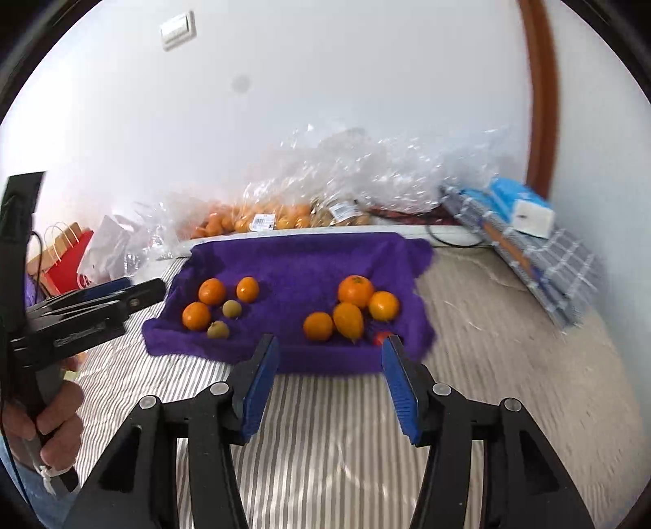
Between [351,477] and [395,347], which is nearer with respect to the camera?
[395,347]

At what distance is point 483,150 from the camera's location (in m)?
0.418

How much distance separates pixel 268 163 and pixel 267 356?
49.2cm

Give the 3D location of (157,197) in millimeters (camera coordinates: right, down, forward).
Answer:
(-472, -215, 539)

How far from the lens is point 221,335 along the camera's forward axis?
0.911ft

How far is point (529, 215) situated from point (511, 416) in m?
0.401

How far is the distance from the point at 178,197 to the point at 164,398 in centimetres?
36.8

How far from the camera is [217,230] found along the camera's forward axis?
1.599 ft

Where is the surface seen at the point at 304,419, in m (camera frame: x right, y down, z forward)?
(-0.025, 0.138, 0.213)

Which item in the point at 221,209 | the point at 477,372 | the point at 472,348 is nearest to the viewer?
the point at 477,372

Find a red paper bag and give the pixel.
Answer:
(61,261)

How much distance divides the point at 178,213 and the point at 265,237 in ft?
0.641

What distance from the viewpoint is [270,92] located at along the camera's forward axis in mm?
397

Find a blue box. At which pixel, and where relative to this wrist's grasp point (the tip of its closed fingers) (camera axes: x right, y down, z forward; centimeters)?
(529,228), offset (33.6, -11.8, 19.2)

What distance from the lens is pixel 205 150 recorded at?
470mm

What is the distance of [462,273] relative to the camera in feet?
1.116

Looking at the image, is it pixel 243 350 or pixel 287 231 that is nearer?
pixel 243 350

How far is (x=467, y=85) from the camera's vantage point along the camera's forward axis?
0.352m

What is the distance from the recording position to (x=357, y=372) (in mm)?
241
